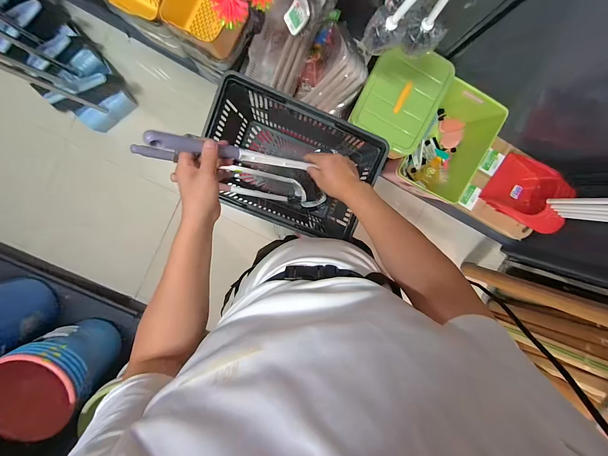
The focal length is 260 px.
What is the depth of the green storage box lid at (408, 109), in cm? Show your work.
Endpoints: (439, 55), (389, 157)
Actual size ~ 41.5 cm
Size in pixels = sqrt((439 - 389)**2 + (157 - 55)**2) = 114 px
Distance from the camera = focal length * actual size / size in pixels = 260 * 41.5 / 114 = 94.6 cm
